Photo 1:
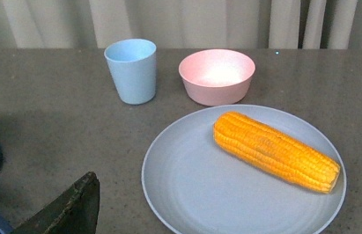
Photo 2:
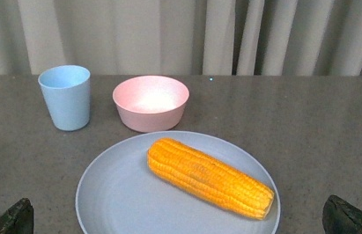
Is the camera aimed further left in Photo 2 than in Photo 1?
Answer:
No
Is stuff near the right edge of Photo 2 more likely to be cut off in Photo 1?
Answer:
Yes
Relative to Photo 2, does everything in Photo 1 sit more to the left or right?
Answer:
Right
